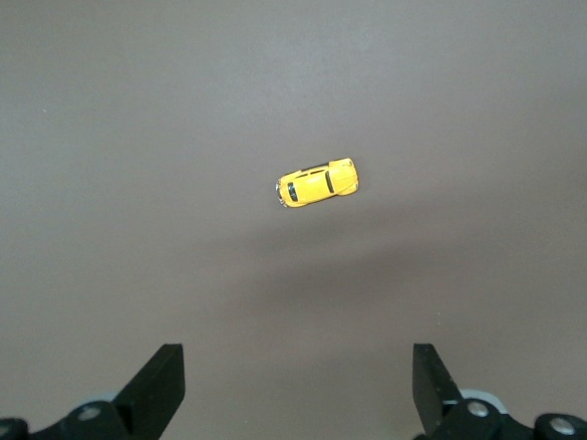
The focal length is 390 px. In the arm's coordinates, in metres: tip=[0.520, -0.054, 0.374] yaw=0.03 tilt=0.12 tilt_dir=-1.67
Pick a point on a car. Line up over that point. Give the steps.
Car: pixel (302, 188)
Going straight down, the gripper lands at: (320, 194)
Gap right in the image ≈ -0.023 m
Gap up in the image ≈ 0.010 m
Image right, in the arm's axes = (cos(yaw), sin(yaw)) = (cos(0.03), sin(0.03)) = (1.000, 0.030)
Image up, in the arm's axes = (-sin(yaw), cos(yaw)) = (-0.030, 1.000)
Move = gap right × image right + gap up × image up = -0.023 × (1.000, 0.030) + 0.010 × (-0.030, 1.000) = (-0.023, 0.009) m
Target = tip + move = (0.520, -0.054) + (-0.023, 0.009) = (0.497, -0.045) m
Distance to move = √((-0.023)² + 0.009²) = 0.025 m
Lined up to begin with (within 0.02 m)? 0.025 ≥ 0.02, so no
